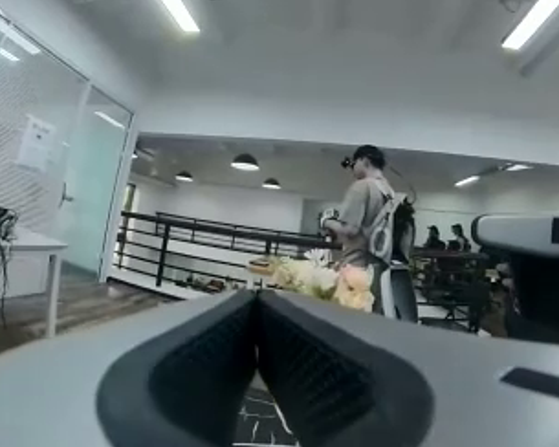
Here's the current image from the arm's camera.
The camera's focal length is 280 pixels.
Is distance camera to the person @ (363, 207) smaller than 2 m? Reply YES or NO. YES
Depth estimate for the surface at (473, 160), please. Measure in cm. I'd estimate 316.3 cm.
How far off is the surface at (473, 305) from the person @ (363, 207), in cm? Somewhere around 204.6 cm.
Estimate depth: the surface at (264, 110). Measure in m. Roughly 3.317 m.
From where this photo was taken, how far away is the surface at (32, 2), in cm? Roughly 136.0 cm.
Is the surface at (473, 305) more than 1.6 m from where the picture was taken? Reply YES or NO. YES
